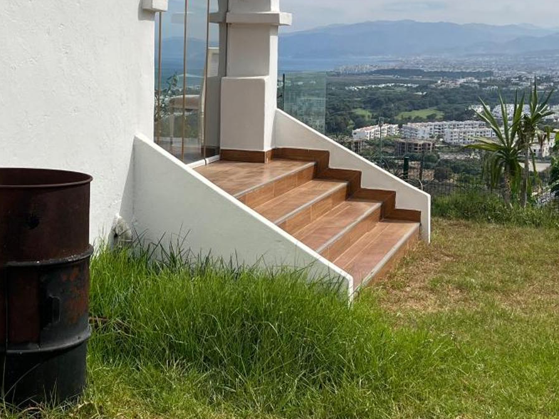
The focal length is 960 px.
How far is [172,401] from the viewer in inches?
183

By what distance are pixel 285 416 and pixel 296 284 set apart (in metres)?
1.20

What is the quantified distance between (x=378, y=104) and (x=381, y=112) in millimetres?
170

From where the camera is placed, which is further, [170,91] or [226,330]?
[170,91]

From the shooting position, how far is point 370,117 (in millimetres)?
14908

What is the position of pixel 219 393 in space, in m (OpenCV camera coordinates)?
(-0.30, 0.91, 4.81)

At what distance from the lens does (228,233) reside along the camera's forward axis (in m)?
6.58

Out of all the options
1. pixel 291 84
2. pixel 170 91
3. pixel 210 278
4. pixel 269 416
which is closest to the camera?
pixel 269 416

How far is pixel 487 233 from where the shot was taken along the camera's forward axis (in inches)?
421

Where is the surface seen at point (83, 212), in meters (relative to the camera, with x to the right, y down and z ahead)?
(-0.92, 0.02, 4.44)

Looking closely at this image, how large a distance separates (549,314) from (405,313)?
3.51 ft

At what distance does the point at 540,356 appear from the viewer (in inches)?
236

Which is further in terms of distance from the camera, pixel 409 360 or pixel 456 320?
pixel 456 320

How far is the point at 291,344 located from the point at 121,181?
2215 mm

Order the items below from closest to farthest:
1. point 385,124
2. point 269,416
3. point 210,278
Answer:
point 269,416 < point 210,278 < point 385,124

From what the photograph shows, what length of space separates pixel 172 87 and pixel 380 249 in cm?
261

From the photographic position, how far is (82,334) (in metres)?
4.49

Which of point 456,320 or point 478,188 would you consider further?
point 478,188

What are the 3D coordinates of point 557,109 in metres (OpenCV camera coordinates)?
(3.39, -1.23, 12.28)

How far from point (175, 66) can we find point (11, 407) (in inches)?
224

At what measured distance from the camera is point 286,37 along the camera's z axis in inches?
470

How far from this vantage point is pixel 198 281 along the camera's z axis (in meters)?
5.66

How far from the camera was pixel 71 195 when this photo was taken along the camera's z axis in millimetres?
4377
